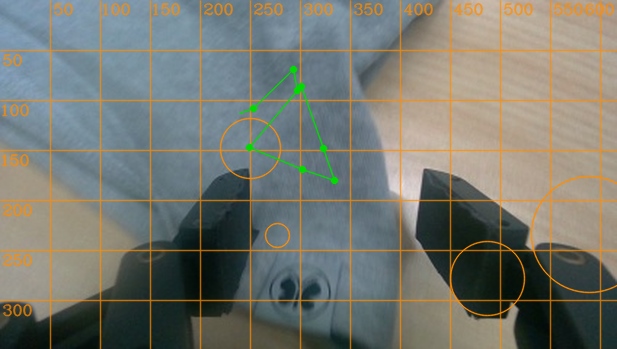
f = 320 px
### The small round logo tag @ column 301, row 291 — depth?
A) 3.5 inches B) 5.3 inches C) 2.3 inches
A)

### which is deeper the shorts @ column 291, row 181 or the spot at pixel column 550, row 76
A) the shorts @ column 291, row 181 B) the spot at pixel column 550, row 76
B)

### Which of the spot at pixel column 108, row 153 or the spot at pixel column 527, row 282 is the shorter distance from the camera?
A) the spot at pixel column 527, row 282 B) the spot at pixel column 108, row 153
A)

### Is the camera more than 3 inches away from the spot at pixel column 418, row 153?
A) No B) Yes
B)

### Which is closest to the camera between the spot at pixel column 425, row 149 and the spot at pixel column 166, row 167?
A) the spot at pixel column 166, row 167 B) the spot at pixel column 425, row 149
A)

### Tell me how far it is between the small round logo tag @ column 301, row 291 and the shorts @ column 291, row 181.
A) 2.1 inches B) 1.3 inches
B)

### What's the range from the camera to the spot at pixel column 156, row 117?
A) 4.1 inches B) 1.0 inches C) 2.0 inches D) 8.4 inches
A)

